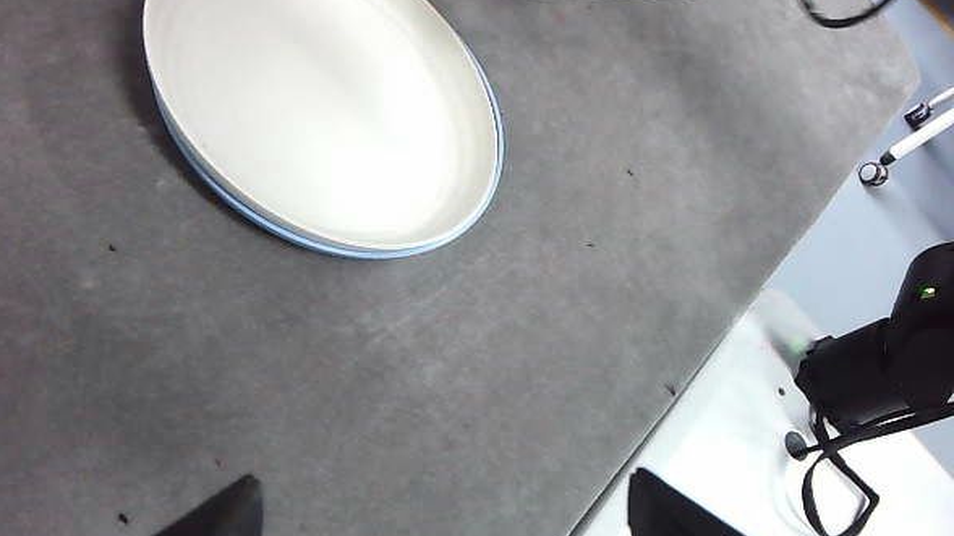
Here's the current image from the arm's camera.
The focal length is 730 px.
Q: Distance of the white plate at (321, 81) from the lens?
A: around 43.3 cm
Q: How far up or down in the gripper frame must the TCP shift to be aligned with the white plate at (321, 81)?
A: up by 4.9 cm
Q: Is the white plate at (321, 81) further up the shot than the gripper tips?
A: yes
